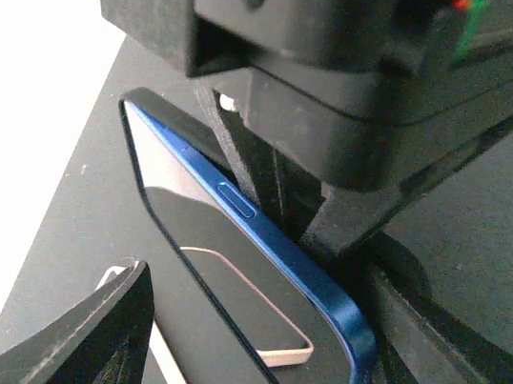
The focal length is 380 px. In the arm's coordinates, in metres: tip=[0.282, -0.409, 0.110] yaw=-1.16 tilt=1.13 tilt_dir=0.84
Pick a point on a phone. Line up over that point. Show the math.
Phone: pixel (309, 332)
Where the gripper would land: (288, 294)
Offset right in the image ≈ 0.005 m
Offset up in the image ≈ -0.010 m
Image right, in the arm's axes = (cos(yaw), sin(yaw)) = (cos(-1.16), sin(-1.16)) = (0.399, -0.917)
Image up, in the arm's axes = (-sin(yaw), cos(yaw)) = (0.917, 0.399)
Move = offset right × image right + offset up × image up = 0.005 × (0.399, -0.917) + (-0.010) × (0.917, 0.399) = (-0.007, -0.009) m
New position = tip + move = (0.282, -0.409) + (-0.007, -0.009) = (0.275, -0.418) m
Distance to move = √((-0.007)² + (-0.009)²) = 0.011 m
Already lined up (within 0.02 m)? 0.011 < 0.02, so yes
